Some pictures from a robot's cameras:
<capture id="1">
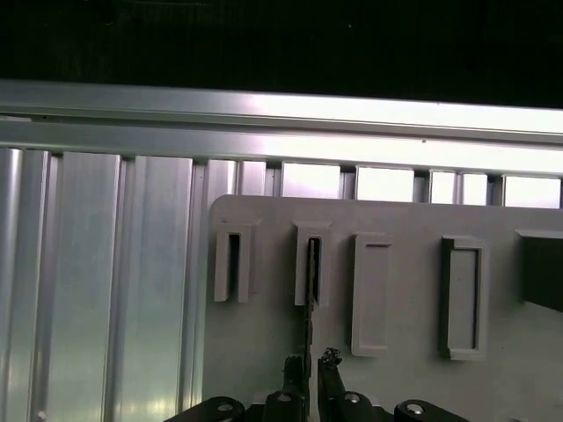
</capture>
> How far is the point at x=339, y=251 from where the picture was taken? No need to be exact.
~7 inches.
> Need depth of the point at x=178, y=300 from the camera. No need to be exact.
~7 inches.
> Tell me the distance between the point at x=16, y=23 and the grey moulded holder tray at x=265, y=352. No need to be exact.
~45 inches.
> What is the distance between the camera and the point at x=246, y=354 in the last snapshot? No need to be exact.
~7 inches.
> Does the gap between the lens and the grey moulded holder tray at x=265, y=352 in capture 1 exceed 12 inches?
No.
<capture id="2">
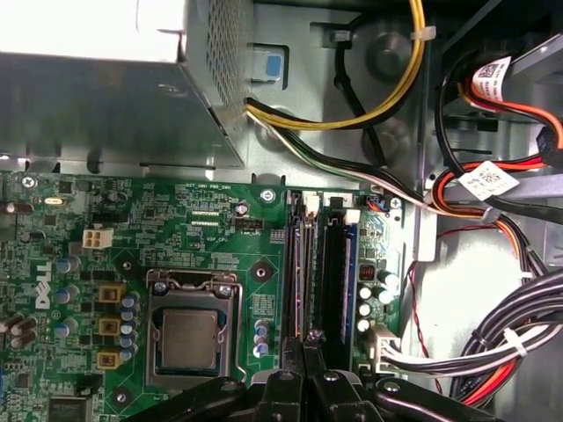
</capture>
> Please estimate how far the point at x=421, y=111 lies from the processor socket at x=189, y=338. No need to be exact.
~7 inches.
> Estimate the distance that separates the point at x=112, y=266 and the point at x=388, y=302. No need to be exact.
~6 inches.
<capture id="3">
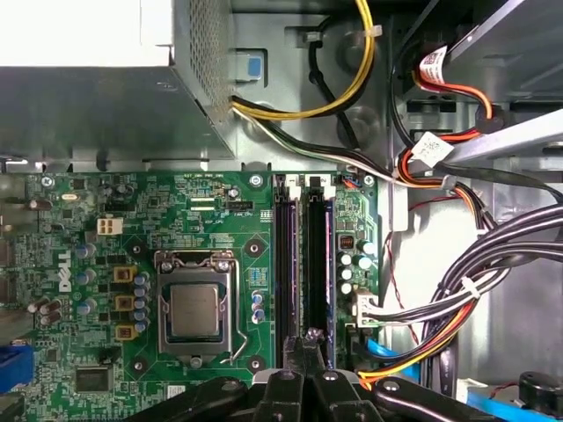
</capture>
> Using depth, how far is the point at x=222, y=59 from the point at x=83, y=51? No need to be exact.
~4 inches.
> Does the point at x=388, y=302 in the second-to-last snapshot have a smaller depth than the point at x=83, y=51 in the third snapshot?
No.
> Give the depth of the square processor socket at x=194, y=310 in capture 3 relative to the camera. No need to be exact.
~9 inches.
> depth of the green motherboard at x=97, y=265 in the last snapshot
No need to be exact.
~9 inches.
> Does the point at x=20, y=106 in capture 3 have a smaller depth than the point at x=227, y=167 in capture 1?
Yes.
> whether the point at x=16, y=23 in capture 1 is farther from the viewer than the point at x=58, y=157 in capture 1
Yes.
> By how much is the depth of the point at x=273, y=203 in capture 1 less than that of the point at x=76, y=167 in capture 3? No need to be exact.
2 inches.
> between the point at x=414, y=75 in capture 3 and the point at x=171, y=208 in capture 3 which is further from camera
The point at x=171, y=208 in capture 3.
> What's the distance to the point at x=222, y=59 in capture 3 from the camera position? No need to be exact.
~7 inches.
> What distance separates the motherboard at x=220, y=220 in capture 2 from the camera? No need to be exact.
~8 inches.
